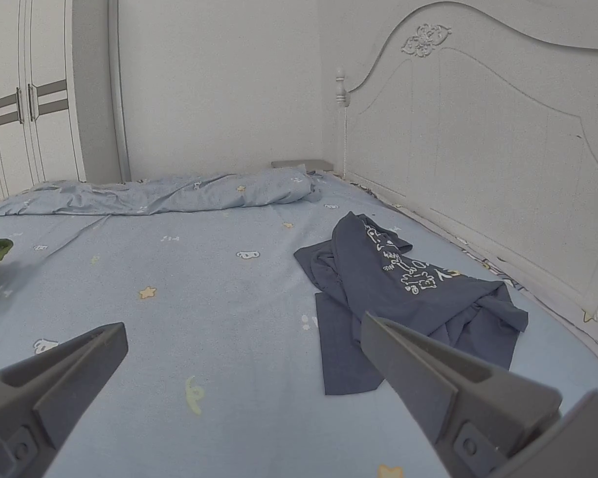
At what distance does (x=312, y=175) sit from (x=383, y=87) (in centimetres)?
57.0

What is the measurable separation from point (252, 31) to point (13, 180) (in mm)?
2056

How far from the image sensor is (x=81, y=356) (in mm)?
55

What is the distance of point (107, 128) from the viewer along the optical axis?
1.350 meters

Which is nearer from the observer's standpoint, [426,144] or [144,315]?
[144,315]

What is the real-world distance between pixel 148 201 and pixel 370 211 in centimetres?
78.6

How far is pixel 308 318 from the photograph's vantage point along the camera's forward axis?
0.405m

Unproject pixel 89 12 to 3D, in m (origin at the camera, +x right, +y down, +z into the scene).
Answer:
(-1.275, -1.445, 0.850)

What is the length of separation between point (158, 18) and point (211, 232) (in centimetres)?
181.7

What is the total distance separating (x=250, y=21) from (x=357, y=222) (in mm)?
1763

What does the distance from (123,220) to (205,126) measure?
1219 millimetres

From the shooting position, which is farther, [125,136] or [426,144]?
[125,136]

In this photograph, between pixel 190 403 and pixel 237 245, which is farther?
pixel 237 245

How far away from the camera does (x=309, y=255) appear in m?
0.579

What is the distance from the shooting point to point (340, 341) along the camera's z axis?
1.174ft

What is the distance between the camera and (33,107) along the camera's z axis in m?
0.860

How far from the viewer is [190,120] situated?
5.278 ft

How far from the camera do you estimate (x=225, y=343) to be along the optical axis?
343 millimetres

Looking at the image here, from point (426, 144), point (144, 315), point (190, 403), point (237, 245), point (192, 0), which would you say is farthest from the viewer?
point (192, 0)

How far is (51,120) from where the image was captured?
0.937 metres

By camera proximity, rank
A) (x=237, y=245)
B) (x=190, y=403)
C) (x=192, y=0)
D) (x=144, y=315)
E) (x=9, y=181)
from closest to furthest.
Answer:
1. (x=190, y=403)
2. (x=144, y=315)
3. (x=237, y=245)
4. (x=9, y=181)
5. (x=192, y=0)

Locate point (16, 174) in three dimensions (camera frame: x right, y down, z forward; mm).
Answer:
(-1858, -370, 984)

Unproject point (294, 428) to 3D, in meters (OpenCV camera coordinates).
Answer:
(0.004, 0.200, 0.244)
